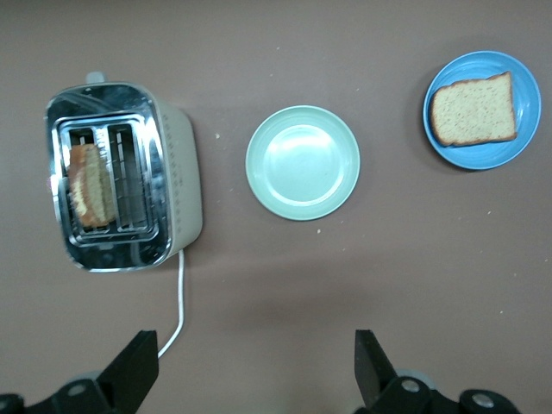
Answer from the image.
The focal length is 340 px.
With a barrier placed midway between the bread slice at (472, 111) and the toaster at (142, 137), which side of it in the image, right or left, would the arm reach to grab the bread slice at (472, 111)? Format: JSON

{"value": "right"}

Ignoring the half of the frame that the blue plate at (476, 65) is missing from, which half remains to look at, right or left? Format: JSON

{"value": "right"}

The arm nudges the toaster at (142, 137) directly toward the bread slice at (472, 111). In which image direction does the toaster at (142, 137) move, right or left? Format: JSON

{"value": "right"}

